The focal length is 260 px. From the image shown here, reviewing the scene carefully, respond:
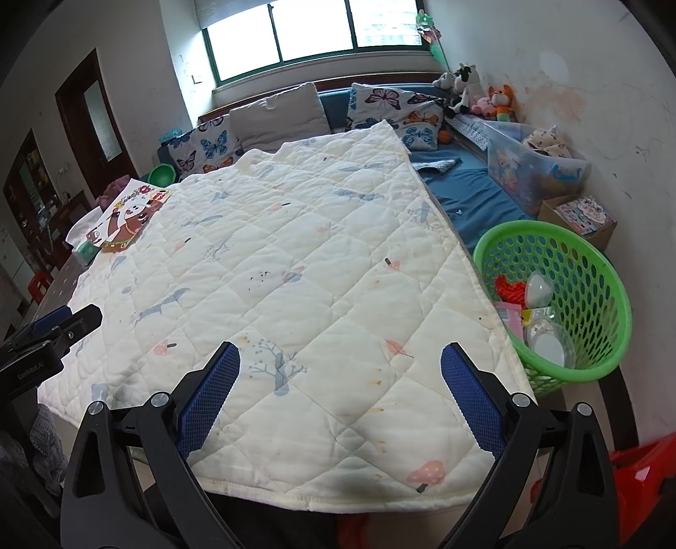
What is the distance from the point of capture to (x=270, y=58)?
1772 millimetres

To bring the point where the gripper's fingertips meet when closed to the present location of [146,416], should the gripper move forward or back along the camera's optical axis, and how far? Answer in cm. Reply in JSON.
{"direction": "back", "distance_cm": 7.5}

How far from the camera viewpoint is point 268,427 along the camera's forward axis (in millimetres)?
170

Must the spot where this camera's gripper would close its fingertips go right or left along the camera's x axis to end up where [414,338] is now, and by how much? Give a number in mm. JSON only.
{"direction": "right", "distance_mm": 61}

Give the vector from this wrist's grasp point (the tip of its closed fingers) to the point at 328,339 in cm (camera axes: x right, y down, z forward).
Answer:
(-1.1, 2.2, 9.2)

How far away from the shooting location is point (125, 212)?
0.510 m

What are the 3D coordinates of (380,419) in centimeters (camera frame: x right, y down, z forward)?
(3.0, 10.6, 16.5)

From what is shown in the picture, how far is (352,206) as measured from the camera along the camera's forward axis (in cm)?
36.5

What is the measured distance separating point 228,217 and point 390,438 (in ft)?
1.324

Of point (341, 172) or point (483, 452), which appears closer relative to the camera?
point (483, 452)

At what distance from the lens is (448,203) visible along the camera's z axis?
872 millimetres

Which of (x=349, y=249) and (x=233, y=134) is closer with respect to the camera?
(x=349, y=249)

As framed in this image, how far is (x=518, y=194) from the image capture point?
790 millimetres

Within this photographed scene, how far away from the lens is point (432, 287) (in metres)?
0.242

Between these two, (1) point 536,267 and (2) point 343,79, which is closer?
(1) point 536,267

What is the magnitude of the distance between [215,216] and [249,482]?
0.419 metres

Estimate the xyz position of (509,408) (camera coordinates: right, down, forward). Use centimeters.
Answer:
(5.4, 4.3, 6.1)

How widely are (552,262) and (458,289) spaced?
0.915ft

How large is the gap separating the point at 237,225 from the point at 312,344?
0.836 ft

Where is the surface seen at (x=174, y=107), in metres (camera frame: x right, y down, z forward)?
(-1.293, -1.293, 1.421)

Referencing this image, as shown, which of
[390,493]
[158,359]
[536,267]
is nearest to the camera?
[390,493]

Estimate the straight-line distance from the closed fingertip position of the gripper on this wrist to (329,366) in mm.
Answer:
84

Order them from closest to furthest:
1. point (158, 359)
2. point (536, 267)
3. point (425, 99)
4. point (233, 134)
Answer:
point (158, 359) → point (536, 267) → point (425, 99) → point (233, 134)

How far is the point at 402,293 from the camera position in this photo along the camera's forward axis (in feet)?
0.798

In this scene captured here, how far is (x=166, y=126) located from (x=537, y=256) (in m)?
2.386

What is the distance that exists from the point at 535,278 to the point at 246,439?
0.464 metres

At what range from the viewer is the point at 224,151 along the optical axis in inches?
58.74
